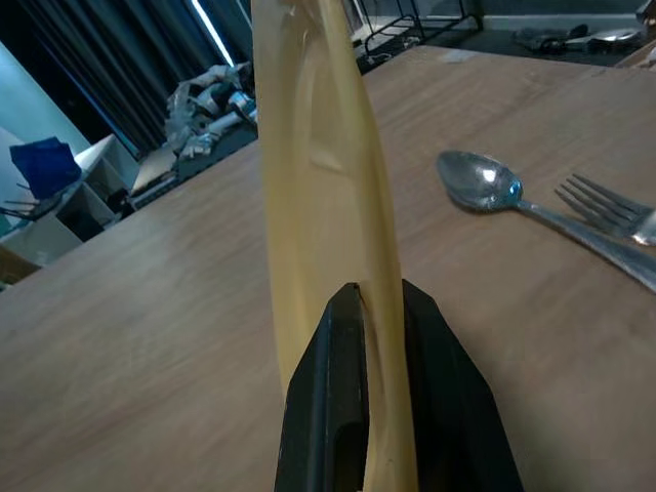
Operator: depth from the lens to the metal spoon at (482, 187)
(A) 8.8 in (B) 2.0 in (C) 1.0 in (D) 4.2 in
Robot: A
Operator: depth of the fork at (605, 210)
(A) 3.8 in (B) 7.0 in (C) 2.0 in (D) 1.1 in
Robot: B
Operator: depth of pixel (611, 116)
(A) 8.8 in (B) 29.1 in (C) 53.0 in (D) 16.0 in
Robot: A
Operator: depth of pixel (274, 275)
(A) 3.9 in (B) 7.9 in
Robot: B
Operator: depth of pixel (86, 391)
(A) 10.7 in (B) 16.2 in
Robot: A
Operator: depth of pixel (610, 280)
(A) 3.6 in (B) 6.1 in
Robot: B
